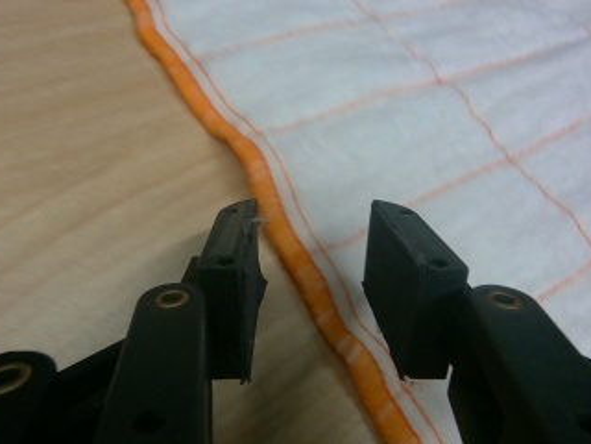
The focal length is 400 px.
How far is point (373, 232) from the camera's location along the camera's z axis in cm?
9.6

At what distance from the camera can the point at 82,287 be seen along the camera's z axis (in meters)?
0.107

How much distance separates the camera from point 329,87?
0.159 meters

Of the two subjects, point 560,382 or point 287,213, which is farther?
point 287,213

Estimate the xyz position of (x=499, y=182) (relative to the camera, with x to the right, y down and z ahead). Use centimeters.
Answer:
(7.3, -1.4, 14.7)

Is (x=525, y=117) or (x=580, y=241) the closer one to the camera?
(x=580, y=241)

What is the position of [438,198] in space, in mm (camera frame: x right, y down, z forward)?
(49, -8, 140)

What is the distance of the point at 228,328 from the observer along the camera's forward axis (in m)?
0.075

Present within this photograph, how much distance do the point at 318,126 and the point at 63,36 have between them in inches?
4.22

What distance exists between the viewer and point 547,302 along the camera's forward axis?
0.126 meters

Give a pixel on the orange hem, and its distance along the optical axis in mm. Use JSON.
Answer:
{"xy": [292, 250], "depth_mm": 122}

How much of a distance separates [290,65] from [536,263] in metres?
0.115

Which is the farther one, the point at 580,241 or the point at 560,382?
the point at 580,241

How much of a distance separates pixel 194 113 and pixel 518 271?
12.1cm

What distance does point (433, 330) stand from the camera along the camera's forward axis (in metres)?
0.076

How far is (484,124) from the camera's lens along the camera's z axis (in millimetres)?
161

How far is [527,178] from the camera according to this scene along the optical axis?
0.491 ft
